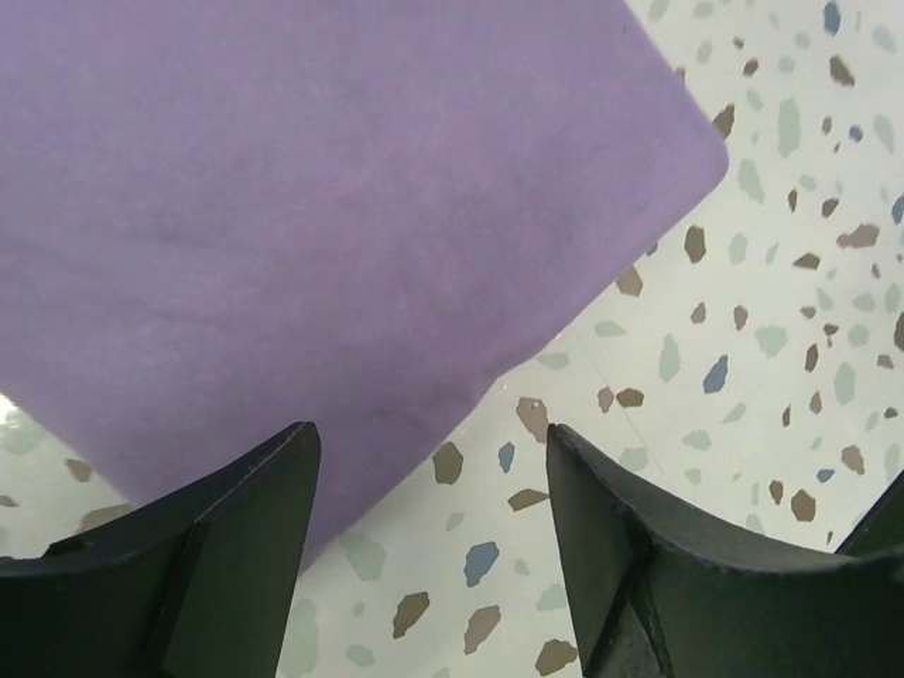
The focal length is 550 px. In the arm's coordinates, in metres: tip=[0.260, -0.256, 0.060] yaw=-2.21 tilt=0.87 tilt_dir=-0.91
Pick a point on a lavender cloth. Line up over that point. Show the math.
Lavender cloth: at (284, 211)
Spot straight below the gripper: (393, 410)
Gap right in the picture ≈ -0.037 m
Gap up in the picture ≈ 0.068 m
Picture right, in the arm's axes = (cos(yaw), sin(yaw)) = (cos(-2.21), sin(-2.21)) = (-0.597, -0.803)
Picture up, in the arm's axes = (-sin(yaw), cos(yaw)) = (0.803, -0.597)
Move = gap right × picture right + gap up × picture up = -0.037 × (-0.597, -0.803) + 0.068 × (0.803, -0.597) = (0.077, -0.011) m
New position = tip + move = (0.260, -0.256) + (0.077, -0.011) = (0.337, -0.267) m
Distance to move = √(0.077² + (-0.011)²) = 0.078 m
Lined up before the move (within 0.02 m)? 0.078 ≥ 0.02, so no
